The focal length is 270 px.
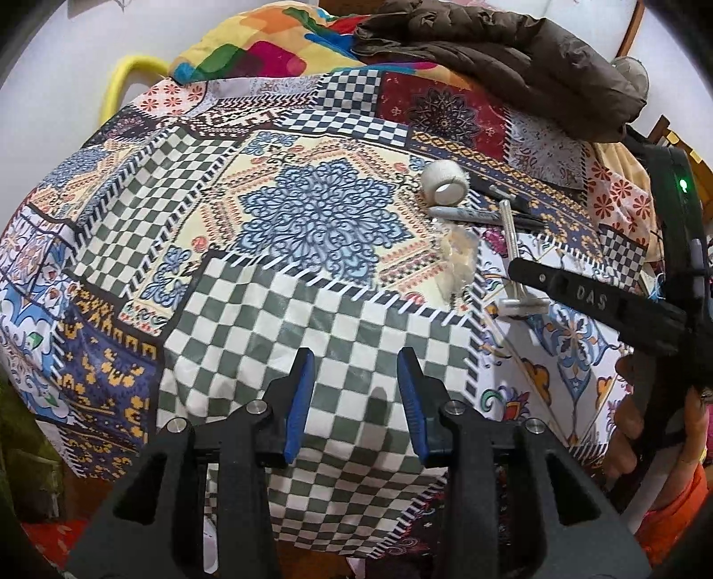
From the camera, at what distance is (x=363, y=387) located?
146 millimetres

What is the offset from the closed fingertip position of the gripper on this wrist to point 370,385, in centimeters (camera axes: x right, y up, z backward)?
(0.8, -2.1, -1.7)

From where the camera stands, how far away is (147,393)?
12.8 cm

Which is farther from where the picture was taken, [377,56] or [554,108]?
[377,56]

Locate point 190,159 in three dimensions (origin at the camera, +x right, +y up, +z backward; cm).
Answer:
(-18.0, 13.8, -23.1)

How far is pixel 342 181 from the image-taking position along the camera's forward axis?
226 millimetres

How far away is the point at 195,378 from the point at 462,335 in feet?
0.556

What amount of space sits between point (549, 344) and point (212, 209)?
293 millimetres

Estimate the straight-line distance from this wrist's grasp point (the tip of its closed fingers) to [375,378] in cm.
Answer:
2.8

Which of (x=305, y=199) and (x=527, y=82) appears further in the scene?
(x=527, y=82)

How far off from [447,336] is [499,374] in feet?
0.152

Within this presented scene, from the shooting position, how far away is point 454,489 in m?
0.047

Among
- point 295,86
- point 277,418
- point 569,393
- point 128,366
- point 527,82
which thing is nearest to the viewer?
point 277,418

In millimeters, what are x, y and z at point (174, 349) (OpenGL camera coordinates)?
(-113, -39, -139)

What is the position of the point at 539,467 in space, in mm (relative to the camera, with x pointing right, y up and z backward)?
(45, -45, -45)

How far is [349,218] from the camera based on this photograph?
0.206 meters

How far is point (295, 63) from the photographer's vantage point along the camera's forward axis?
38.3 cm

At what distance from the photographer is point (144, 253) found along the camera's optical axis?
171 millimetres

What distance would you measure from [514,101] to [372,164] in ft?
0.965

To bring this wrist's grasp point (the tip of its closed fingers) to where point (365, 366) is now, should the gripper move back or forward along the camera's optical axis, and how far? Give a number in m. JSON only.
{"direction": "forward", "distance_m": 0.022}

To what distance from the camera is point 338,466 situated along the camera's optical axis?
0.136 meters

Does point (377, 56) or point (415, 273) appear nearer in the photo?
point (415, 273)

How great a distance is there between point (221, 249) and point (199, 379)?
3.67 inches

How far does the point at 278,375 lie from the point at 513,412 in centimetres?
15.1

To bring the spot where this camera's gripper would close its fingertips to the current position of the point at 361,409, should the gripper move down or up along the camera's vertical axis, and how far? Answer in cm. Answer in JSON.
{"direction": "down", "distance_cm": 3.3}

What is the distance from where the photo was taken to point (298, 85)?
1.201 feet

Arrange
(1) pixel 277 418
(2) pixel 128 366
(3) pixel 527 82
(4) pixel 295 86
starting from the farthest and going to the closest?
(4) pixel 295 86, (3) pixel 527 82, (2) pixel 128 366, (1) pixel 277 418
